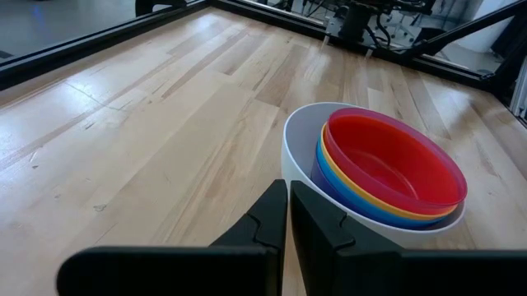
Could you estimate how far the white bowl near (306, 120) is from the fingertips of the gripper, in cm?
16.6 cm
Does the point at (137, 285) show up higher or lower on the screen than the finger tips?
lower
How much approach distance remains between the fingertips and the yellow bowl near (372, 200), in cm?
6.4 cm
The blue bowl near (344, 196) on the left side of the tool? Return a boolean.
false
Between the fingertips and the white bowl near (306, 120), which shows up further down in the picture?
the fingertips
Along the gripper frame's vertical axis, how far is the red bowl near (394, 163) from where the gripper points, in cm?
4.7 cm down
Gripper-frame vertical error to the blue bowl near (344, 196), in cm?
4.0 cm down
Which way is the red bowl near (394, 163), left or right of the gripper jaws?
right
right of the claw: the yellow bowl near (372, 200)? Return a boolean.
true
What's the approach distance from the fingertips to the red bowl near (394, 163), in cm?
15.2 cm
